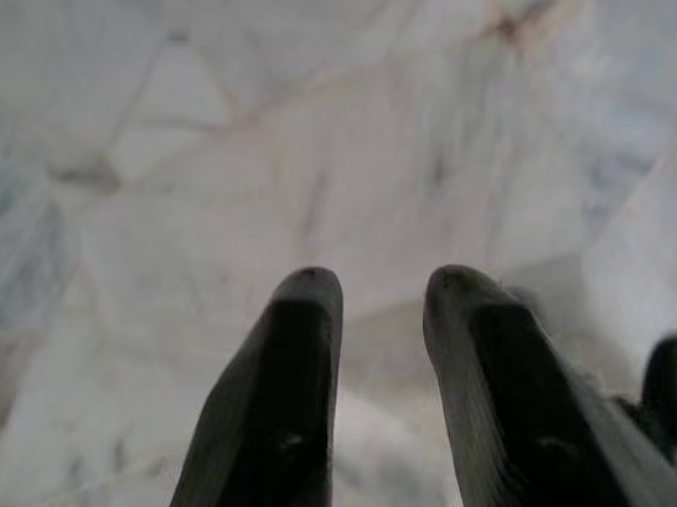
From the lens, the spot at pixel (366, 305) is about 64.7 centimeters away.
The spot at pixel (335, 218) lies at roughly 65.8 centimeters from the camera.
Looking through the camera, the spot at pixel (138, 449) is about 69.9 centimeters away.
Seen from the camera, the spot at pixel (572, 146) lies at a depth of 61.8 centimeters.
